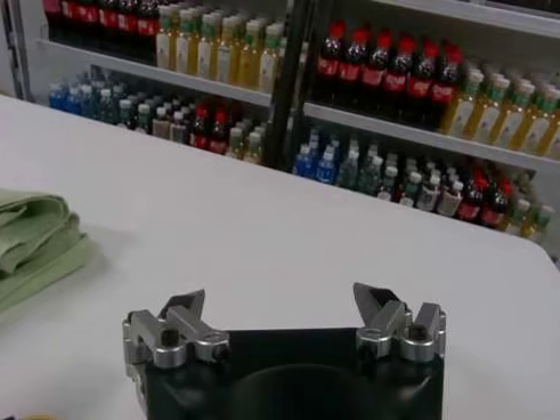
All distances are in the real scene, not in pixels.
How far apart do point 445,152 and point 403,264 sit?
1110 millimetres

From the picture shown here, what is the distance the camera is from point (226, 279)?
359 millimetres

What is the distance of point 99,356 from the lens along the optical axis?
0.27 metres

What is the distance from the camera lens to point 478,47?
1334mm

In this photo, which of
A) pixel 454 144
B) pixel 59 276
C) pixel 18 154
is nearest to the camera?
pixel 59 276

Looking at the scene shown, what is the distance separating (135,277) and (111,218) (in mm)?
99

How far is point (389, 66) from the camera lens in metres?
1.15

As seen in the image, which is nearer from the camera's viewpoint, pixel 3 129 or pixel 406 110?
pixel 3 129

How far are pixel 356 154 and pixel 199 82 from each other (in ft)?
1.88

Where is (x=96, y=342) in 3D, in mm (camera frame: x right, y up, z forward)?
(-137, -99, 276)

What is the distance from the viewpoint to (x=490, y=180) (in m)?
1.26

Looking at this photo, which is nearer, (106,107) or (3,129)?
(3,129)

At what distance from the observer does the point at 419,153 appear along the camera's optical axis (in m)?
1.43

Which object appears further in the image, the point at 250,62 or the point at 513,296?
the point at 250,62

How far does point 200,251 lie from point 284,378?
260 millimetres

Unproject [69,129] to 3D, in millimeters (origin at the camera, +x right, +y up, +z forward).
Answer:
(-322, 122, 567)

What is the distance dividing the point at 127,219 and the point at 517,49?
57.25 inches

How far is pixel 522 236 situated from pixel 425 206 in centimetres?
33.1

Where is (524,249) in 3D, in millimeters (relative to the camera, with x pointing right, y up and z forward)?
(329, -53, 513)

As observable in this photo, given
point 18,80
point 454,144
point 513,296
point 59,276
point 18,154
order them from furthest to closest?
1. point 18,80
2. point 454,144
3. point 18,154
4. point 513,296
5. point 59,276

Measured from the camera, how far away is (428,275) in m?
0.42

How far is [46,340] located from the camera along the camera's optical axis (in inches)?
10.62

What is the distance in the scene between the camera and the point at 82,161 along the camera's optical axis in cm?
49.6
